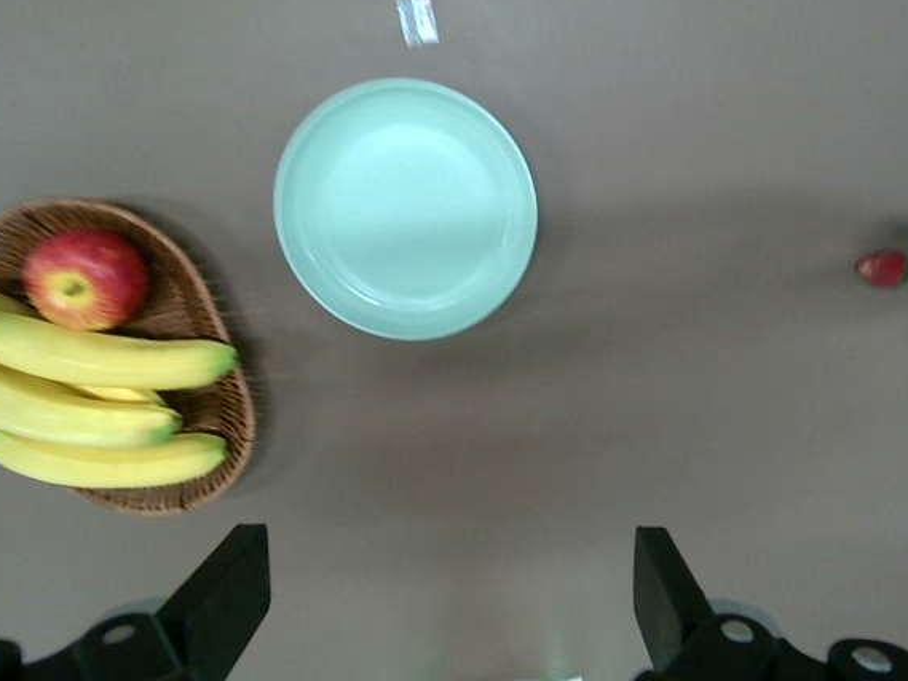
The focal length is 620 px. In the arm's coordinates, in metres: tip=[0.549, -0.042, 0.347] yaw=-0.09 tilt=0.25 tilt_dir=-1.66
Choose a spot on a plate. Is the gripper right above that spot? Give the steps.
Plate: pixel (409, 206)
Spot straight below the gripper: (478, 237)
Offset right in the image ≈ -0.055 m
Offset up in the image ≈ 0.026 m
Image right, in the arm's axes = (cos(yaw), sin(yaw)) = (cos(-0.09), sin(-0.09)) = (0.996, -0.090)
Image up, in the arm's axes = (-sin(yaw), cos(yaw)) = (0.090, 0.996)
Move = offset right × image right + offset up × image up = -0.055 × (0.996, -0.090) + 0.026 × (0.090, 0.996) = (-0.052, 0.031) m
New position = tip + move = (0.549, -0.042) + (-0.052, 0.031) = (0.497, -0.011) m
Distance to move = √((-0.052)² + 0.031²) = 0.061 m
Lined up (within 0.02 m)? 0.061 ≥ 0.02, so no
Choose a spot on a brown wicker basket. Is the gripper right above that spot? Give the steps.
Brown wicker basket: pixel (181, 310)
Spot straight below the gripper: (478, 237)
Offset right in the image ≈ -0.249 m
Offset up in the image ≈ -0.056 m
Image right, in the arm's axes = (cos(yaw), sin(yaw)) = (cos(-0.09), sin(-0.09)) = (0.996, -0.090)
Image up, in the arm's axes = (-sin(yaw), cos(yaw)) = (0.090, 0.996)
Move = offset right × image right + offset up × image up = -0.249 × (0.996, -0.090) + (-0.056) × (0.090, 0.996) = (-0.253, -0.033) m
New position = tip + move = (0.549, -0.042) + (-0.253, -0.033) = (0.296, -0.075) m
Distance to move = √((-0.253)² + (-0.033)²) = 0.255 m
Lined up (within 0.02 m)? 0.255 ≥ 0.02, so no
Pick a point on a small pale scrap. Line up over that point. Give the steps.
Small pale scrap: pixel (415, 10)
Spot straight below the gripper: (478, 237)
Offset right in the image ≈ -0.042 m
Offset up in the image ≈ 0.169 m
Image right, in the arm's axes = (cos(yaw), sin(yaw)) = (cos(-0.09), sin(-0.09)) = (0.996, -0.090)
Image up, in the arm's axes = (-sin(yaw), cos(yaw)) = (0.090, 0.996)
Move = offset right × image right + offset up × image up = -0.042 × (0.996, -0.090) + 0.169 × (0.090, 0.996) = (-0.027, 0.172) m
New position = tip + move = (0.549, -0.042) + (-0.027, 0.172) = (0.522, 0.130) m
Distance to move = √((-0.027)² + 0.172²) = 0.174 m
Lined up to begin with (within 0.02 m)? 0.174 ≥ 0.02, so no
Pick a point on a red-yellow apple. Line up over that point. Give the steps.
Red-yellow apple: pixel (85, 275)
Spot straight below the gripper: (478, 237)
Offset right in the image ≈ -0.281 m
Offset up in the image ≈ -0.007 m
Image right, in the arm's axes = (cos(yaw), sin(yaw)) = (cos(-0.09), sin(-0.09)) = (0.996, -0.090)
Image up, in the arm's axes = (-sin(yaw), cos(yaw)) = (0.090, 0.996)
Move = offset right × image right + offset up × image up = -0.281 × (0.996, -0.090) + (-0.007) × (0.090, 0.996) = (-0.281, 0.018) m
New position = tip + move = (0.549, -0.042) + (-0.281, 0.018) = (0.268, -0.024) m
Distance to move = √((-0.281)² + 0.018²) = 0.282 m
Lined up to begin with (within 0.02 m)? 0.282 ≥ 0.02, so no
